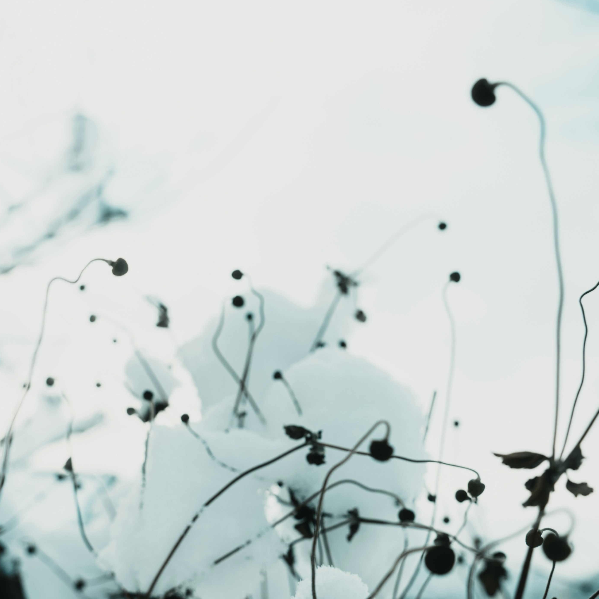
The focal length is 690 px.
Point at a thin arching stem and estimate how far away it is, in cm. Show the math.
Position in the image: (558, 250)
Edges: (517, 86), (554, 458)
Span in the image = sqrt((554 - 517)^2 + (458 - 86)^2) = 374 px
True span ≈ 14.9 cm
Depth = focal length * true span / span in the image = 690 * 14.9 / 374 = 27.5 cm
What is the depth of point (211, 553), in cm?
32.1
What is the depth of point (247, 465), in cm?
33.0
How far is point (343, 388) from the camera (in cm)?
36.6
